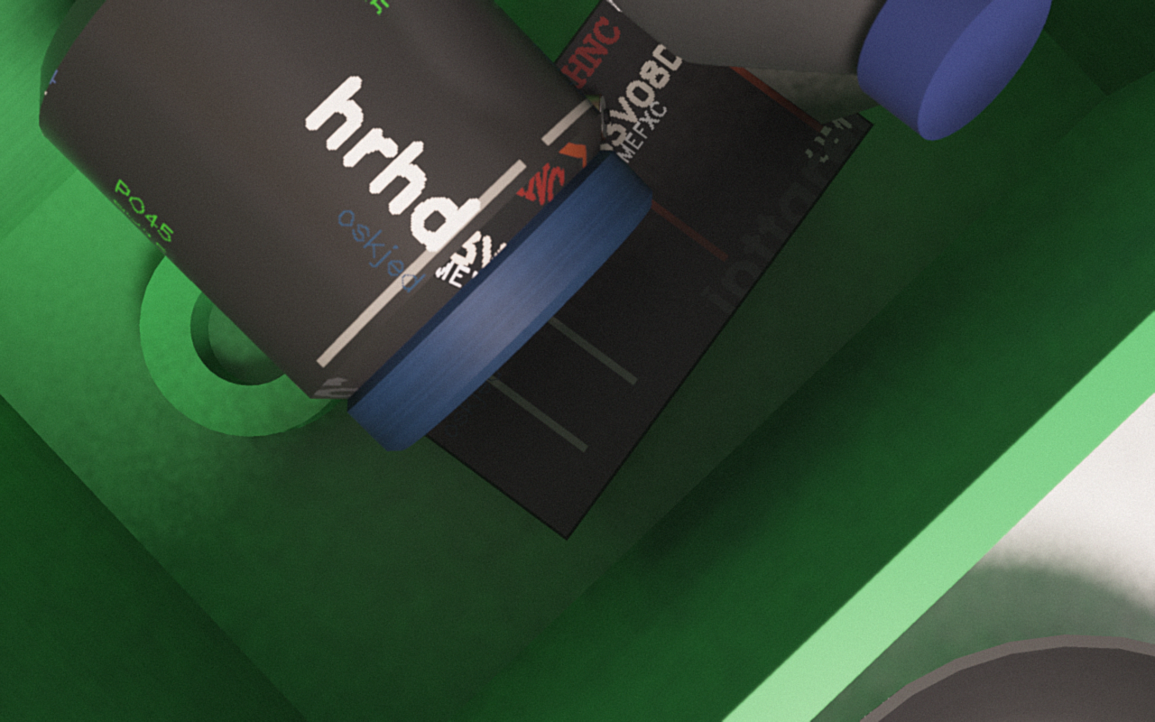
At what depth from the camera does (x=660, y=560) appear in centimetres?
33.8

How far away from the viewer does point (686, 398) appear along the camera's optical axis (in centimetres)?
40.2

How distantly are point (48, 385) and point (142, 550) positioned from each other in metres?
0.05

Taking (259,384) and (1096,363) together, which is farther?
(259,384)

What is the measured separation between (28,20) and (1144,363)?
24.4cm

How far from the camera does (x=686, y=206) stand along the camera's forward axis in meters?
0.33

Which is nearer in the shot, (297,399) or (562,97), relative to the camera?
(562,97)

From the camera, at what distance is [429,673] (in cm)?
40.1

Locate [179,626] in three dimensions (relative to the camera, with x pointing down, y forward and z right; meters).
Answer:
(0.070, 0.376, -0.105)

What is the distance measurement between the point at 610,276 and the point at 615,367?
21 millimetres

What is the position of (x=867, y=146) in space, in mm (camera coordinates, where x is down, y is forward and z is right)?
(-61, 403, 82)

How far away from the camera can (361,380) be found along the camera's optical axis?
10.52 inches

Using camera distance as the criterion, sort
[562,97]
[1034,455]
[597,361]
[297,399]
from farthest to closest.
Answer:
[297,399]
[597,361]
[562,97]
[1034,455]

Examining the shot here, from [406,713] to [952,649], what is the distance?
0.15 m

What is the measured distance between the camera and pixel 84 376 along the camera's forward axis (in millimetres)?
402

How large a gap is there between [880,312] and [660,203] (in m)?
0.10

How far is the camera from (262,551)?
15.81 inches

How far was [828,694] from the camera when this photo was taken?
18.5 cm

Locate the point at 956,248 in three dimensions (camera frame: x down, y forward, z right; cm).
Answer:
(-3.0, 38.5, 10.2)

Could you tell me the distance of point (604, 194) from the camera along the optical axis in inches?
10.42

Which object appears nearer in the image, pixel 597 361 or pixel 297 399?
pixel 597 361

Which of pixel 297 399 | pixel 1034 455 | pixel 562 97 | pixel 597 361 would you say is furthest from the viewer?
pixel 297 399

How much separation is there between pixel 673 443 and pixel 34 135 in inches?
7.39
